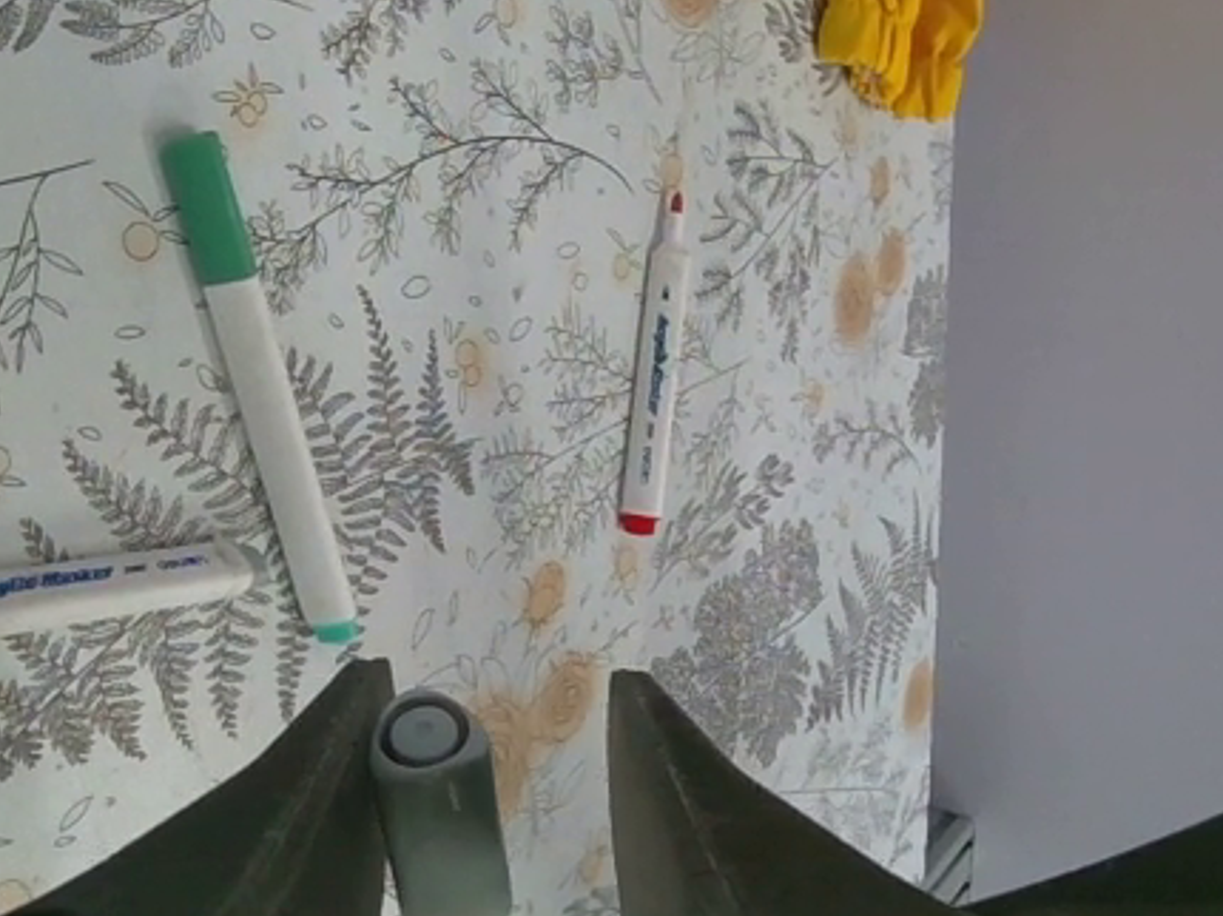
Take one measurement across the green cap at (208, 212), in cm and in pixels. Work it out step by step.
True size ≈ 3.1 cm
Edges: (186, 136), (230, 283)
Apparent size = sqrt((230 - 186)^2 + (283 - 136)^2) = 153 px
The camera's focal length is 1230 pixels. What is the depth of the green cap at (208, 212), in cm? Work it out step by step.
Distance from the camera = focal length * true size / apparent size = 1230 * 3.1 / 153 = 24.9 cm
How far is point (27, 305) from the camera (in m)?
0.236
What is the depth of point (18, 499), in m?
0.240
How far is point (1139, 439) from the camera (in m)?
0.634
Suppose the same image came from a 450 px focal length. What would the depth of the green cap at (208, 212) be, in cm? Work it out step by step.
Distance from the camera = focal length * true size / apparent size = 450 * 3.1 / 153 = 9.1 cm
